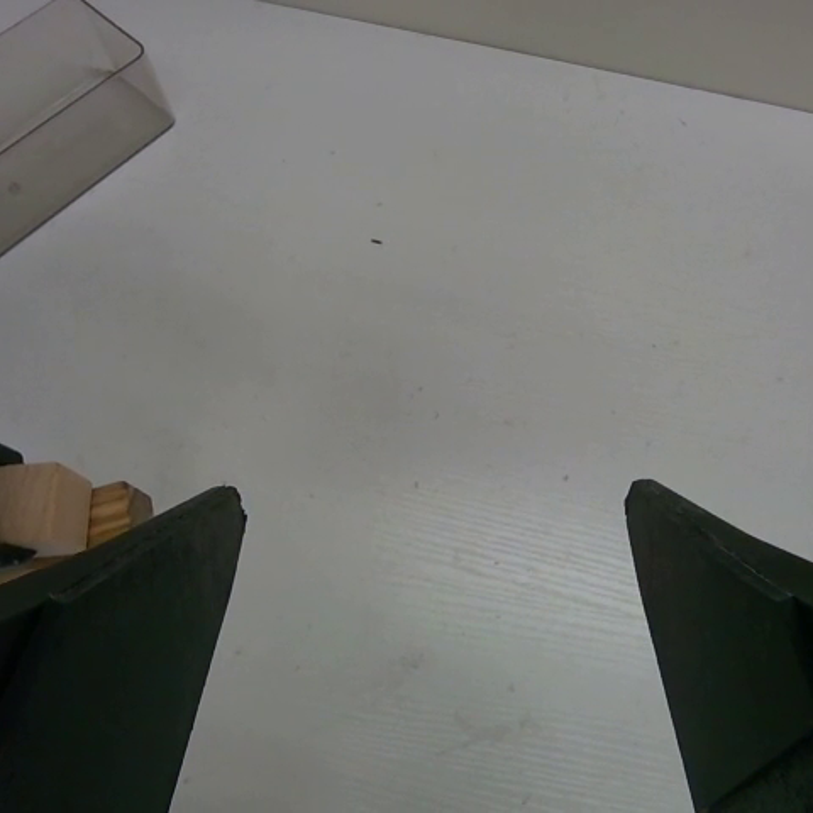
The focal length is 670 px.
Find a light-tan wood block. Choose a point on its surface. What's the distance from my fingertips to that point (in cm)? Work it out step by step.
Where the fingertips would meet: pixel (433, 498), depth ~ 14.9 cm
Light-tan wood block: pixel (121, 507), depth ~ 27.4 cm
Forward = object depth - fingertip depth = 27.4 - 14.9 = 12.5 cm
Right of the fingertips ~ -13.3 cm
Down from the fingertips ~ 2.0 cm
Straight-line distance = sqrt(forward**2 + right**2 + down**2) = sqrt(12.5**2 + (-13.3)**2 + 2.0**2) = 18.4 cm
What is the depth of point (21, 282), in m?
0.424
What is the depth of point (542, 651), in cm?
35.8
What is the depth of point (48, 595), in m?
0.086
